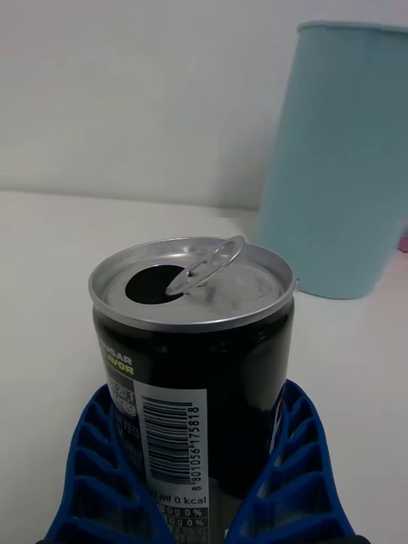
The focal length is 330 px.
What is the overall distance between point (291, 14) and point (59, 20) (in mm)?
262

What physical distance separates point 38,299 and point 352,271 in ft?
0.925

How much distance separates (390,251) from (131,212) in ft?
1.009

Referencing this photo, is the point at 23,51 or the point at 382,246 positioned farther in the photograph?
the point at 23,51

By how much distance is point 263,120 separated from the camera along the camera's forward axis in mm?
441

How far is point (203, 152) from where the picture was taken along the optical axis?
452 millimetres

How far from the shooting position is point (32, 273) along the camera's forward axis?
30.2 cm

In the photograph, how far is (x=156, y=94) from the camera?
408mm

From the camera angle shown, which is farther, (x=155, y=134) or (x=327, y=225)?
(x=155, y=134)

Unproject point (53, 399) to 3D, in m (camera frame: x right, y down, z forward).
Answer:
(-0.091, 0.077, 0.201)

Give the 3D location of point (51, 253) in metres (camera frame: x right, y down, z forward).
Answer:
(-0.152, -0.020, 0.333)

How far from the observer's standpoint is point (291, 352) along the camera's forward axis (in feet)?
0.868

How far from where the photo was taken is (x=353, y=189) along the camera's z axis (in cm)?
27.6

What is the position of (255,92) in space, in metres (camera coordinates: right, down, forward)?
(0.067, -0.231, 0.422)

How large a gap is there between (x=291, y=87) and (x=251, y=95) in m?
0.152

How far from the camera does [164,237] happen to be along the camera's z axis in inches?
15.53

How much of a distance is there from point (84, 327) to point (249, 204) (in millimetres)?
327

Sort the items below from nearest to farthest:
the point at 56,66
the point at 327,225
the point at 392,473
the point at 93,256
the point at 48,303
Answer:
the point at 392,473, the point at 48,303, the point at 327,225, the point at 93,256, the point at 56,66

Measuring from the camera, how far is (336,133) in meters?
0.262

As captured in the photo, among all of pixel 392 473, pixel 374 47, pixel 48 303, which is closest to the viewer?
pixel 392 473

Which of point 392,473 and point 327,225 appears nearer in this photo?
point 392,473

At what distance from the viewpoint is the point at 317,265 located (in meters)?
0.318

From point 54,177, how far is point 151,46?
0.660 feet
